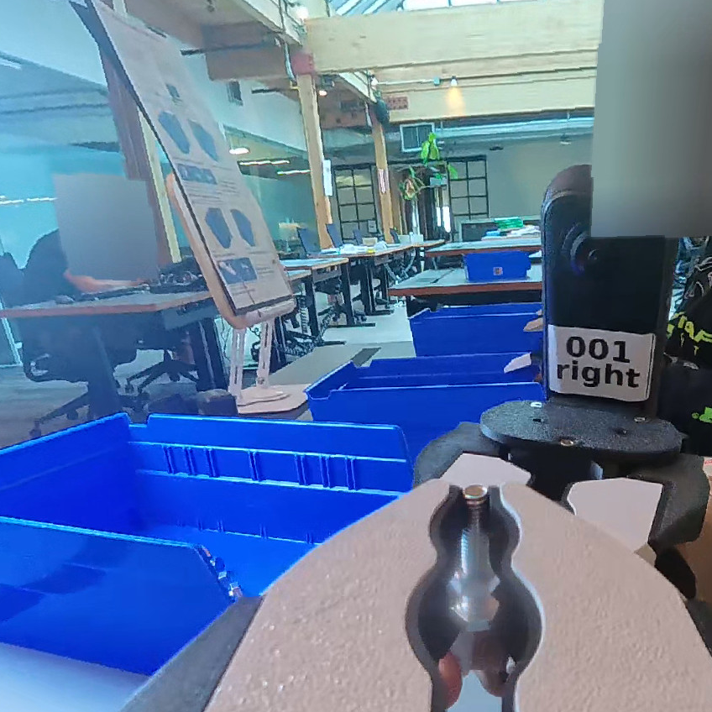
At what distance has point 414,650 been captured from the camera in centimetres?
8.0

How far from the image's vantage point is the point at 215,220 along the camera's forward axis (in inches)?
48.10

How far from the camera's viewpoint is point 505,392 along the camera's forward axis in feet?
2.517

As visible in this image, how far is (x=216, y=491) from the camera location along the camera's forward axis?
1.977ft

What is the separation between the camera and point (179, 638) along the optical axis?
369 mm

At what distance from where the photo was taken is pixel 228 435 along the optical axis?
0.595m

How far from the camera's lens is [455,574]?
0.414 feet

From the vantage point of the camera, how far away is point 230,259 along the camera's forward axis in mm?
1221

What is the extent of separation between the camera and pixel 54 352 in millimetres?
3876
